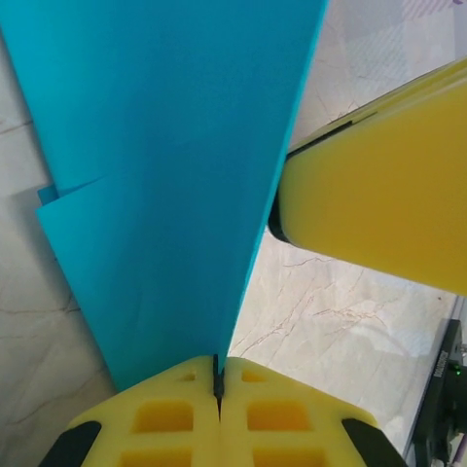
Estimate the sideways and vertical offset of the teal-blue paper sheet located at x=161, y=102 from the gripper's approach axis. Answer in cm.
Left: 1.1 centimeters; up: 6.3 centimeters.
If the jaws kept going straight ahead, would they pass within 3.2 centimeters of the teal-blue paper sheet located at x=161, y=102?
No.
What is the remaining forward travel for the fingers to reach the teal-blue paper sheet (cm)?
0.7 centimeters.
